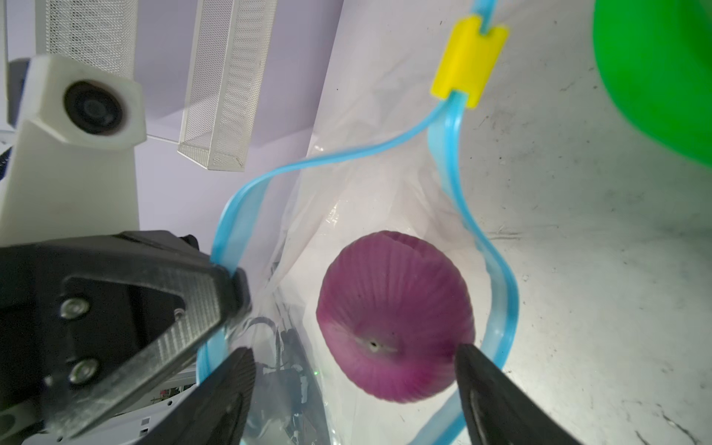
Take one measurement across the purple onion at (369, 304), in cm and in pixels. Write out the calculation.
True size ≈ 6.1 cm
Opposite edges: (323, 280), (456, 348)
Apparent size = √((456 - 323)² + (348 - 280)²) = 149 px
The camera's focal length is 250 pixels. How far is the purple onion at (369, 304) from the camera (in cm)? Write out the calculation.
Depth = focal length × true size / apparent size = 250 × 6.1 / 149 = 10.2 cm
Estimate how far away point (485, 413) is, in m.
0.077
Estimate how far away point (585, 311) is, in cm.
14.9
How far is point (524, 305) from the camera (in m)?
0.175
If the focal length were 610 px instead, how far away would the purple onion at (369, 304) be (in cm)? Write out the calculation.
Depth = focal length × true size / apparent size = 610 × 6.1 / 149 = 25.0 cm
